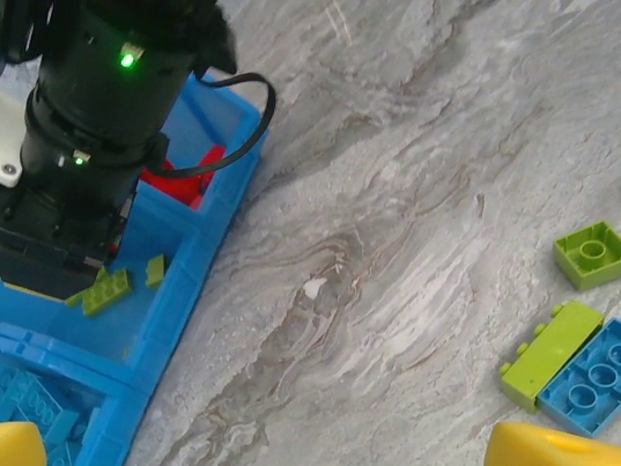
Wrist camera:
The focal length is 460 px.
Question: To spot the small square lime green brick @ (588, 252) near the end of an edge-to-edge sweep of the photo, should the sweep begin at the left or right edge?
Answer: left

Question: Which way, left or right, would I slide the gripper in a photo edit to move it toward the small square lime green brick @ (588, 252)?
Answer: right

